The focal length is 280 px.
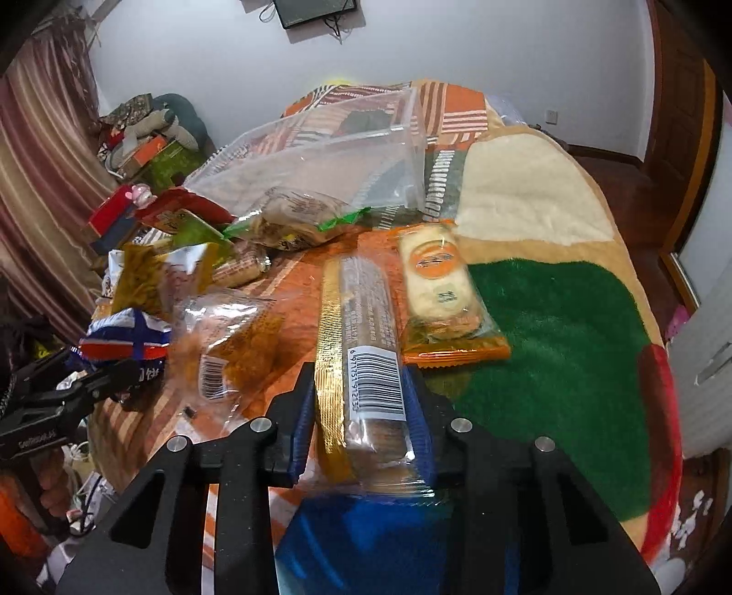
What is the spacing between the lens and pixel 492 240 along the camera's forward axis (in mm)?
182

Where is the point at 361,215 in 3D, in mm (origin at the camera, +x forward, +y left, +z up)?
(213, -3, 69)

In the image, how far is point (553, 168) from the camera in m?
0.194

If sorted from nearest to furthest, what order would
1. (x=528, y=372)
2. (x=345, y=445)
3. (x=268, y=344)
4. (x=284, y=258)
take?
(x=345, y=445), (x=528, y=372), (x=268, y=344), (x=284, y=258)

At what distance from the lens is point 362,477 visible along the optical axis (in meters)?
0.088

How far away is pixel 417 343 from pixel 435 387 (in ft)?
0.074

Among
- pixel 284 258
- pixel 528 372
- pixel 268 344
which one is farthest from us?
pixel 284 258

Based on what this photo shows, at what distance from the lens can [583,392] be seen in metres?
0.096

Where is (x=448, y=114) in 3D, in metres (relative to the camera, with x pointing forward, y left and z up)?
(0.489, -0.197, 0.412)

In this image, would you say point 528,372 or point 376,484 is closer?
point 376,484

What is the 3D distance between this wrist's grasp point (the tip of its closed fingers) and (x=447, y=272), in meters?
0.074

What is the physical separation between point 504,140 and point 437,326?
245 mm

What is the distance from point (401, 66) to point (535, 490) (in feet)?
5.307

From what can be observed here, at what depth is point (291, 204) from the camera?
0.648 feet

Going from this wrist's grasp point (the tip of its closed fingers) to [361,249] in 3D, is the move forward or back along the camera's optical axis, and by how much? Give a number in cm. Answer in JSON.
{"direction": "forward", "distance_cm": 7.9}

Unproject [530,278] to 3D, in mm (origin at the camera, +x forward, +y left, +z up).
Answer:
(148, -105, 16)

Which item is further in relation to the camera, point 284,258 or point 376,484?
point 284,258

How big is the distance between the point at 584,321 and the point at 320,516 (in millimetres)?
163

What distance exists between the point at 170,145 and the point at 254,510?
6.080ft

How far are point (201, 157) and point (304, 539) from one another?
6.302ft

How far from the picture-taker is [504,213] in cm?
19.8

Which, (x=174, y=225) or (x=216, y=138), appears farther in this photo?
(x=216, y=138)

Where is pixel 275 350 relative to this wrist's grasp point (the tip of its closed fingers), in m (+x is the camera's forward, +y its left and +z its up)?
(0.027, 0.048, 0.010)

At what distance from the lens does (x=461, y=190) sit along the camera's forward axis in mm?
216

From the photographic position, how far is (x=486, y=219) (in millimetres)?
200

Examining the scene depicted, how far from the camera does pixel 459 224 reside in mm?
206

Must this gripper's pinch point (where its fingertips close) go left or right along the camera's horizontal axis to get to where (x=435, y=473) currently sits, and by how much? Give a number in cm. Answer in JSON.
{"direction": "right", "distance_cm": 1.9}
